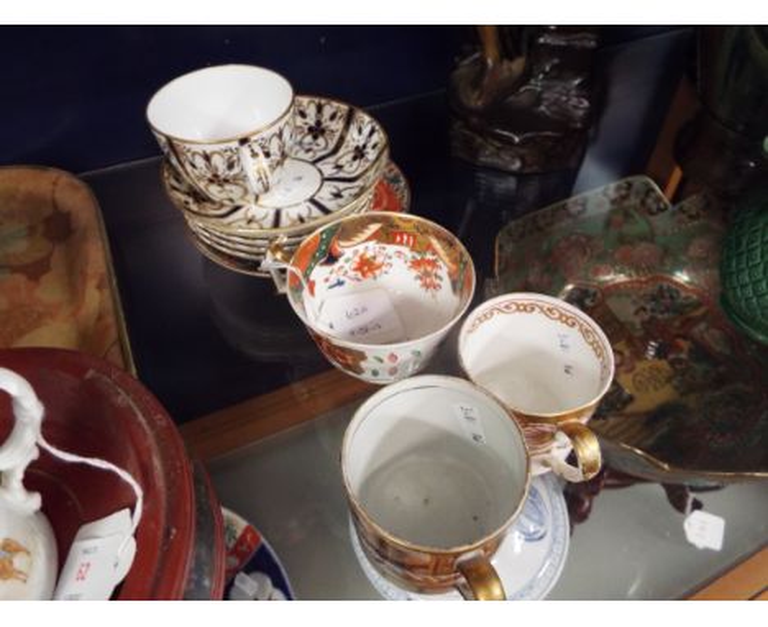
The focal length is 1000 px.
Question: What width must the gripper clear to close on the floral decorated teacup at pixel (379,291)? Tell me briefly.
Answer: Somewhere near 9.1 cm.

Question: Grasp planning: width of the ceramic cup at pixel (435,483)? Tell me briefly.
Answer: roughly 8.0 cm

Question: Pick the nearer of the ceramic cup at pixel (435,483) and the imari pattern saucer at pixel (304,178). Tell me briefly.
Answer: the ceramic cup

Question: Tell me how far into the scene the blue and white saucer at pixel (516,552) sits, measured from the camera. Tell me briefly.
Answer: The blue and white saucer at pixel (516,552) sits about 43.6 cm away.

